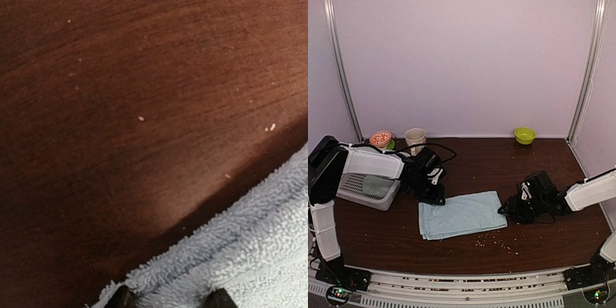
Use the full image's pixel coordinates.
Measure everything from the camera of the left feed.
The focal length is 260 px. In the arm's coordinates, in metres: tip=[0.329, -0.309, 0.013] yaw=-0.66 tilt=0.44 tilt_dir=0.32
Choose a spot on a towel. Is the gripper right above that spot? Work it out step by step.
Towel: at (302, 232)
Going straight down, the gripper lands at: (170, 298)
Gap right in the picture: about 0.057 m
Gap up in the picture: about 0.023 m
Picture right, in the arm's axes = (cos(yaw), sin(yaw)) = (cos(-0.66), sin(-0.66)) = (0.790, -0.613)
Picture up, in the arm's axes = (-sin(yaw), cos(yaw)) = (0.613, 0.790)
Move = gap right * picture right + gap up * picture up = 0.057 * (0.790, -0.613) + 0.023 * (0.613, 0.790) = (0.059, -0.017) m
New position = tip + move = (0.329, -0.309) + (0.059, -0.017) = (0.388, -0.326) m
Distance to move = sqrt(0.059^2 + (-0.017)^2) = 0.061 m
Lined up (within 0.02 m)? 0.061 >= 0.02, so no
